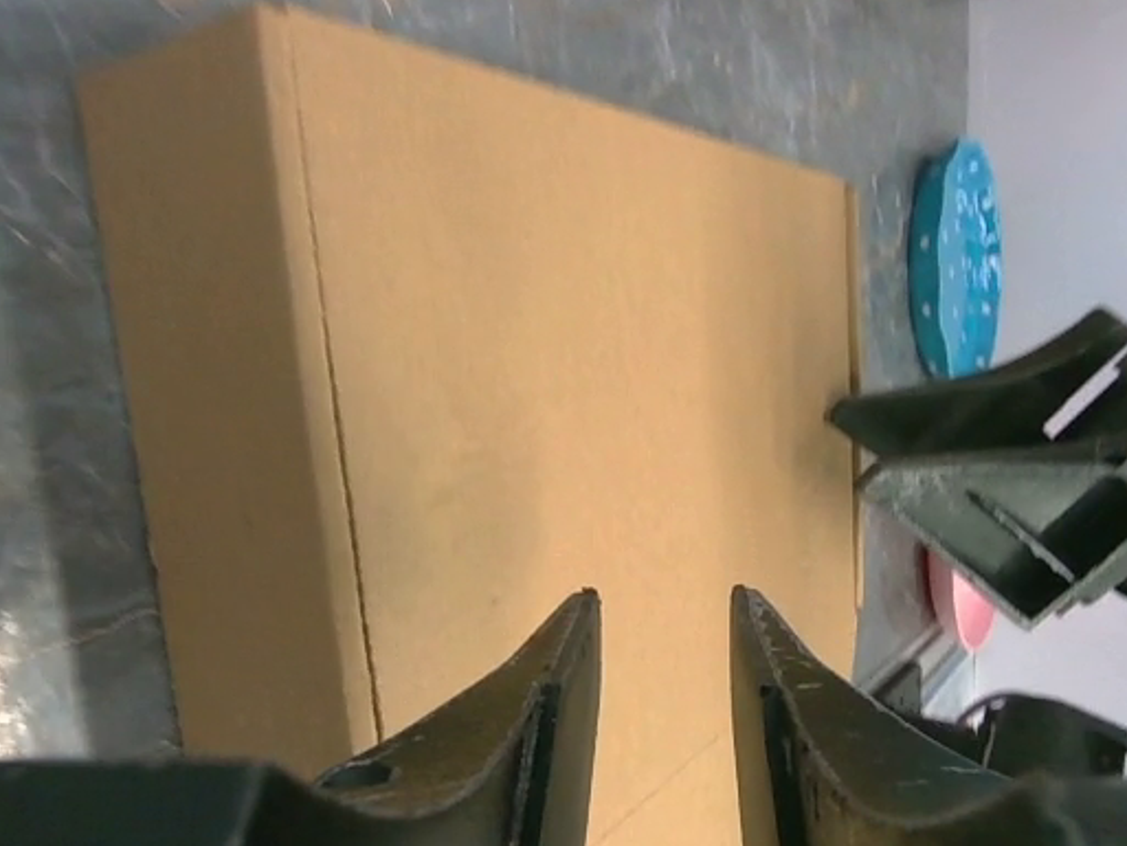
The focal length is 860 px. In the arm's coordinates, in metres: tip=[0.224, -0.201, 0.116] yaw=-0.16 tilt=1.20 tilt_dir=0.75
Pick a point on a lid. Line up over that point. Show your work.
Lid: at (570, 376)
Where the gripper would land: (459, 573)
Offset right in the image ≈ 0.036 m
Offset up in the image ≈ 0.041 m
Image right, in the arm's axes = (cos(yaw), sin(yaw)) = (cos(-0.16), sin(-0.16)) = (0.987, -0.159)
Image up, in the arm's axes = (-sin(yaw), cos(yaw)) = (0.159, 0.987)
Move = offset right × image right + offset up × image up = 0.036 × (0.987, -0.159) + 0.041 × (0.159, 0.987) = (0.042, 0.035) m
New position = tip + move = (0.224, -0.201) + (0.042, 0.035) = (0.266, -0.166) m
Distance to move = √(0.042² + 0.035²) = 0.055 m
Lined up before moving (within 0.02 m)? 0.055 ≥ 0.02, so no
